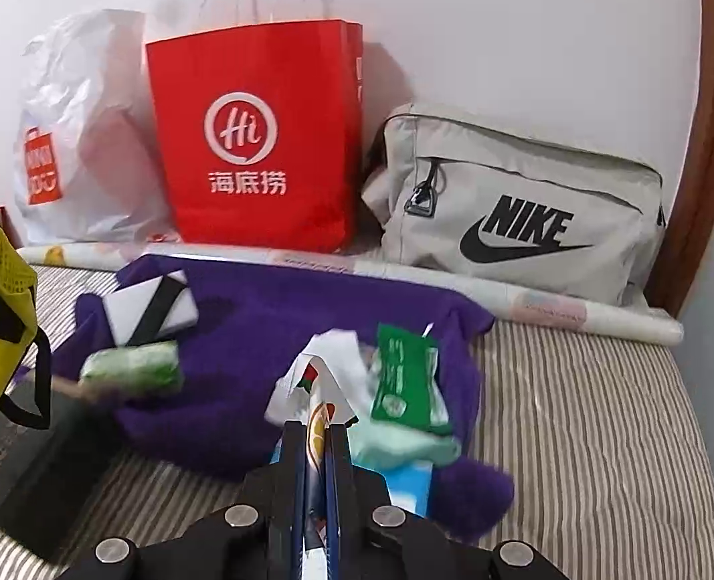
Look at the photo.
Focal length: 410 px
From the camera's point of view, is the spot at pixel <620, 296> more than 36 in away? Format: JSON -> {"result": false}
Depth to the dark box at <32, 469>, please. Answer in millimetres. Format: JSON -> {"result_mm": 173}
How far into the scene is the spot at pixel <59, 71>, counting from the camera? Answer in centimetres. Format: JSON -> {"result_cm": 35.6}
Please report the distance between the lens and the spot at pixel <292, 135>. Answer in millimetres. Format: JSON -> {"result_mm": 415}
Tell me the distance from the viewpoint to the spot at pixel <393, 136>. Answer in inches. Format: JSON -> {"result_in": 16.8}
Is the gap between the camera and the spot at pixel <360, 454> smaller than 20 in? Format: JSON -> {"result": true}
